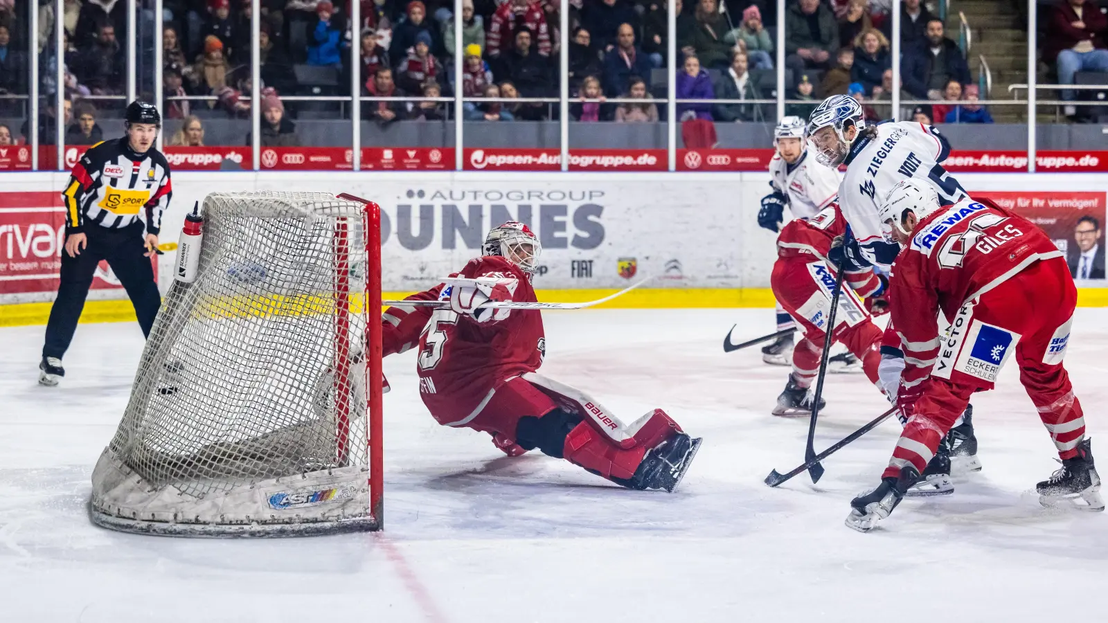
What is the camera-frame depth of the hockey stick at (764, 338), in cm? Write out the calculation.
Edges: (723, 347), (794, 327)
Physical size across the line of sight: about 34.7 cm
Size in the image = sqrt((794 - 723)^2 + (347 - 327)^2) = 74 px
Focal length: about 2910 px
Depth = focal length * physical size / size in the image = 2910 * 34.7 / 74 = 1364.6 cm
